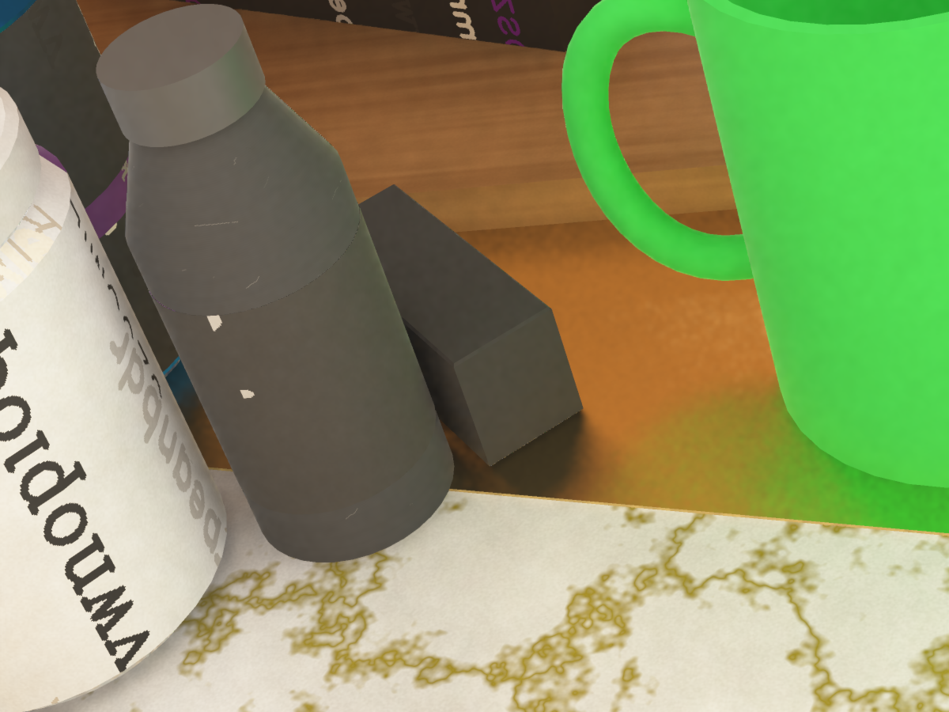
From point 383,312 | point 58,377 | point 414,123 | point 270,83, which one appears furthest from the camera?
point 270,83

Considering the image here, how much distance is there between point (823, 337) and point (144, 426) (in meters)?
0.140

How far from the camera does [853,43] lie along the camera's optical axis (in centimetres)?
35.9

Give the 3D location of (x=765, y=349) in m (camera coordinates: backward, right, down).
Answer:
(-0.471, 0.066, -0.002)

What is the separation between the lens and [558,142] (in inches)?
21.07

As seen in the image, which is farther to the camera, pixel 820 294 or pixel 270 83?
pixel 270 83

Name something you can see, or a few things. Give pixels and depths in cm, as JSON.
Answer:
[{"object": "block", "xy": [471, 331], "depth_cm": 45.5}, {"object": "bottle", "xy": [272, 292], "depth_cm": 41.1}]

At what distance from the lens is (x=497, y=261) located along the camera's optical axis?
20.70 inches

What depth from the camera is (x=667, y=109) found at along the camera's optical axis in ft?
1.749

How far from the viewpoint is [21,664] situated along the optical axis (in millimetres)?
430

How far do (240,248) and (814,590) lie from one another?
131 millimetres

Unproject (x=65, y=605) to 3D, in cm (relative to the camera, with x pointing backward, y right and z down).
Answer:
(-42.5, -8.3, 5.1)

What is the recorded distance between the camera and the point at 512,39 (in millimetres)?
576

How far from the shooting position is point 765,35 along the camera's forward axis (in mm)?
369

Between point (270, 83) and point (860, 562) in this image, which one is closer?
point (860, 562)

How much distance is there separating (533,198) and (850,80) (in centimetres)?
17.1

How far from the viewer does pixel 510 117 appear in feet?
1.807

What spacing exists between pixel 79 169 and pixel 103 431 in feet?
0.299
